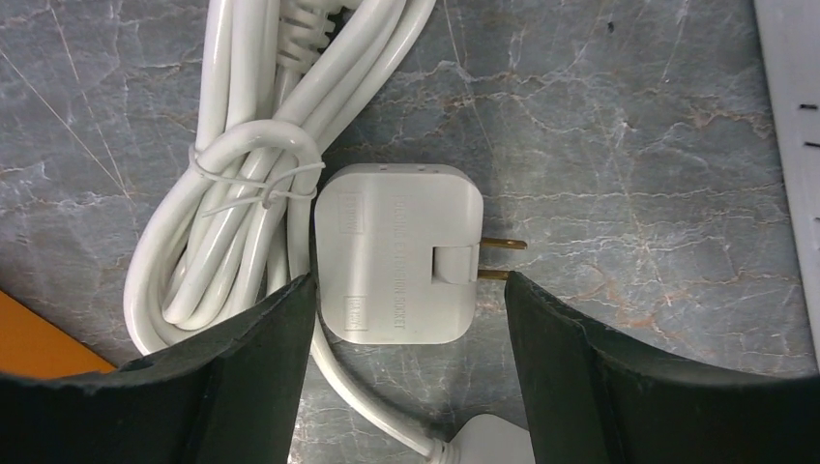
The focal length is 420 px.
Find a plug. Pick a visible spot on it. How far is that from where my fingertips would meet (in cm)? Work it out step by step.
Where the fingertips would meet: at (411, 285), depth ≈ 14.9 cm
Plug: at (399, 212), depth ≈ 13.9 cm
Ahead = object depth − fingertip depth = 13.9 − 14.9 = -1.0 cm
Right of the fingertips ≈ -0.4 cm
Down from the fingertips ≈ -2.5 cm
Straight-line distance = √(ahead² + right² + down²) = √((-1.0)² + (-0.4)² + (-2.5)²) = 2.7 cm
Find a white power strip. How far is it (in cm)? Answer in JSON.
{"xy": [795, 89], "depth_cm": 12.9}
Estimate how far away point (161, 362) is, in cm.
7.5
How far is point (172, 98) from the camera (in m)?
0.137
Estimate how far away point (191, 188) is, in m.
0.117
